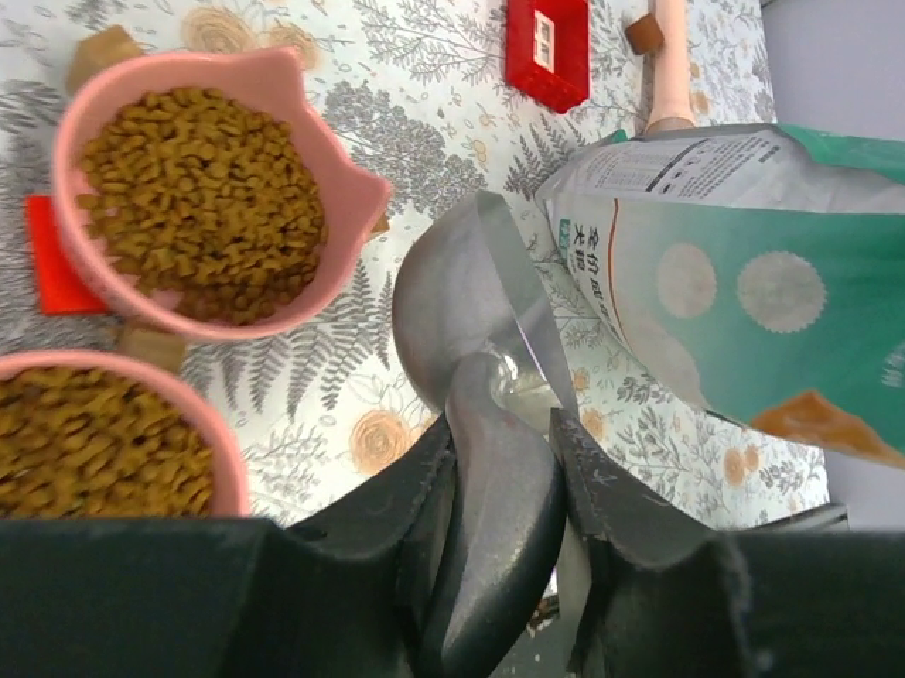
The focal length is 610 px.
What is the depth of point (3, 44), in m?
0.263
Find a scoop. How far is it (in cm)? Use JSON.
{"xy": [478, 346], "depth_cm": 15.4}
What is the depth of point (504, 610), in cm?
9.4
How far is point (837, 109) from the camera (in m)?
0.819
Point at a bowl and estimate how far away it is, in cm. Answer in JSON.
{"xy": [258, 76], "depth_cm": 27.9}
